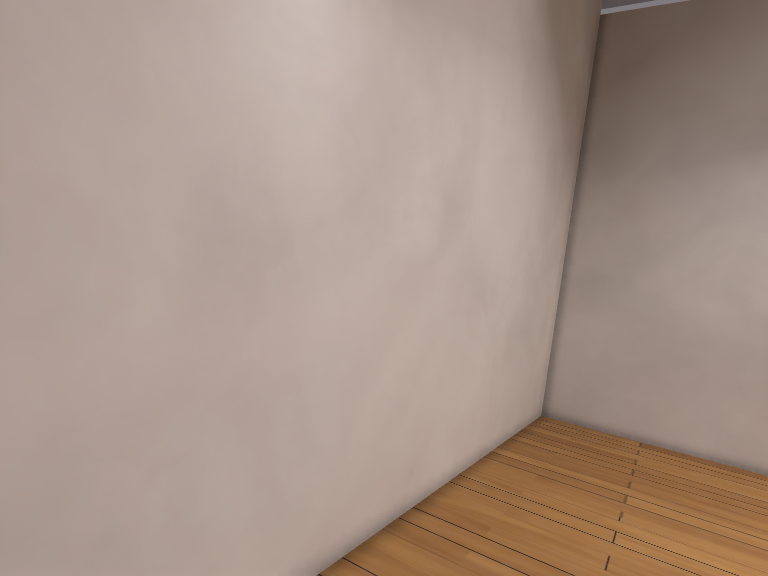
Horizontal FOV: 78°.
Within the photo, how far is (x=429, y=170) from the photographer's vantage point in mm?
838

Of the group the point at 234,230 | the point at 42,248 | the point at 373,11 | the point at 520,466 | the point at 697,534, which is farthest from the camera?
the point at 520,466

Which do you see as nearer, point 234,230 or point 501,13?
point 234,230

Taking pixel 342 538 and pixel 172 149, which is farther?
pixel 342 538

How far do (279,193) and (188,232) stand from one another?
126mm

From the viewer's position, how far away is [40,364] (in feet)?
1.17

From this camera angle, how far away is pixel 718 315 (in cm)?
160.7

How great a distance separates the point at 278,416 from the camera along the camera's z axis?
588 millimetres

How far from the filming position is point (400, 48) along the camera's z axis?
0.71 metres

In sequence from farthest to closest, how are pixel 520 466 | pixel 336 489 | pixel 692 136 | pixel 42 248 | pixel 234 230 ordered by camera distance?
pixel 692 136 > pixel 520 466 > pixel 336 489 > pixel 234 230 > pixel 42 248

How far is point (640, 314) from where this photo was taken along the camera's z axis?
1.73 m

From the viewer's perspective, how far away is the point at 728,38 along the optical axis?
64.52 inches

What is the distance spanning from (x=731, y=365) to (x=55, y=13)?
1.92m

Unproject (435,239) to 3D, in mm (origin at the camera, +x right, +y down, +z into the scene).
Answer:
(97, -91, 893)

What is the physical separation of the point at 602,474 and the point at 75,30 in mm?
1454

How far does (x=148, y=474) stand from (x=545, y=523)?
0.82 metres

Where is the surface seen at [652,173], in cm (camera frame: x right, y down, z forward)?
(98.4, -41.9, 173.5)

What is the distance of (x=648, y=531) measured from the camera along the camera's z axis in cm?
100.1

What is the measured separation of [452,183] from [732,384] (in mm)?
1324

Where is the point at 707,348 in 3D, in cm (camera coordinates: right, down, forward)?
(110.5, 20.7, 161.7)

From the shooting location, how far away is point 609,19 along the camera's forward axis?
6.049 feet

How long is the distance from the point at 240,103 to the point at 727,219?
5.684 ft

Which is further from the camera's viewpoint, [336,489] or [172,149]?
[336,489]
